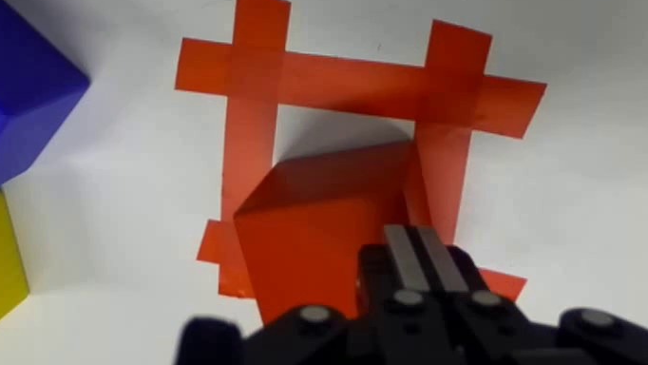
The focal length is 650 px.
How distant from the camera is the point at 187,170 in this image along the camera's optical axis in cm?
23.6

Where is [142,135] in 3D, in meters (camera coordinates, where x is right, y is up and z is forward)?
(-0.066, 0.017, 0.234)

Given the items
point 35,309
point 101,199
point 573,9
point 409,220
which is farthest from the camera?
point 35,309

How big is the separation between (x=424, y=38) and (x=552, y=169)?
2.31 inches

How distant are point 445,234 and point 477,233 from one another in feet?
0.035

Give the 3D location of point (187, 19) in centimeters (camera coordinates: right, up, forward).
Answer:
(-4.6, 5.5, 21.6)

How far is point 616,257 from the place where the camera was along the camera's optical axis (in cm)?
21.8

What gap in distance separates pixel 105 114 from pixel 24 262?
0.079 m

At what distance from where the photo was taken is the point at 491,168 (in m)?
0.216

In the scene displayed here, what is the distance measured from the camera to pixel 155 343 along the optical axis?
26.5cm

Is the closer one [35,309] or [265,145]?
[265,145]

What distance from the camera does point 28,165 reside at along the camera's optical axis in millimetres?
241

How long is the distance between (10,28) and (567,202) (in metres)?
0.195

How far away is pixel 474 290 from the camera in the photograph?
135mm

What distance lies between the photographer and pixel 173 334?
26.3 centimetres

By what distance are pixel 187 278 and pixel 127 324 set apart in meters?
0.038

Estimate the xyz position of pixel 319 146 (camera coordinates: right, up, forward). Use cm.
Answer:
(-0.2, 1.2, 22.3)

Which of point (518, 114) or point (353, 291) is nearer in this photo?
point (353, 291)

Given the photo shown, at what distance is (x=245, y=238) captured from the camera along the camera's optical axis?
18.3cm

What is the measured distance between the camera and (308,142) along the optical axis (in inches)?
8.80

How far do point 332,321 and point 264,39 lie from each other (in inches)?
4.73

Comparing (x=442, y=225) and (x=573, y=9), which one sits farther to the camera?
(x=442, y=225)

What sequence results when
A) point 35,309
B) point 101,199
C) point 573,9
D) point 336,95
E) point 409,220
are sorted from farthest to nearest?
point 35,309, point 101,199, point 336,95, point 573,9, point 409,220
